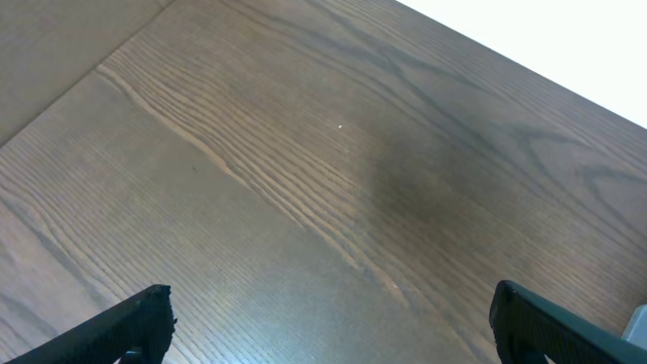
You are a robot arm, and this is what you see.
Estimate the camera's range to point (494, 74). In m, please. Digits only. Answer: 0.442
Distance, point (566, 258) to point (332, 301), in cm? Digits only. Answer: 25.8
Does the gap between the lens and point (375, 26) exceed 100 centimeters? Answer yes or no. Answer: No
